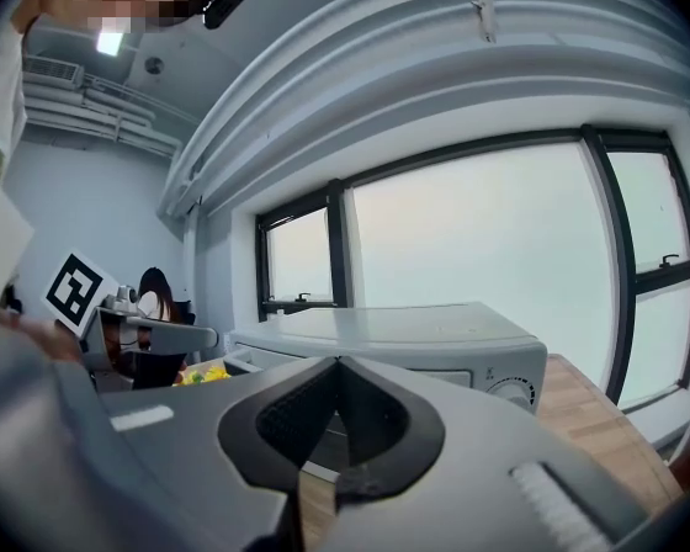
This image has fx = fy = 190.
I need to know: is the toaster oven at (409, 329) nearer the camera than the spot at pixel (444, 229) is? yes
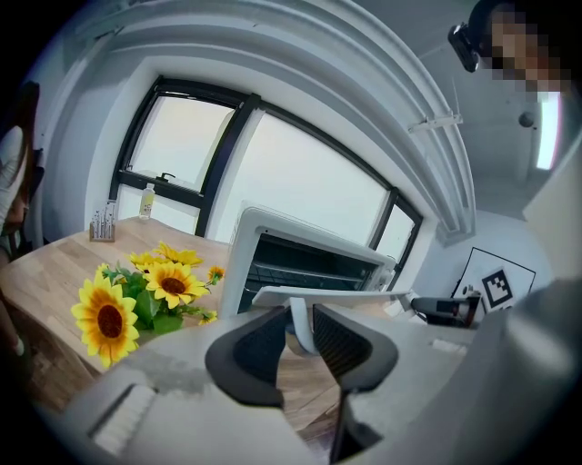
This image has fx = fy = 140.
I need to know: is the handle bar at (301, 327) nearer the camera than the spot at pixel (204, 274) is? yes
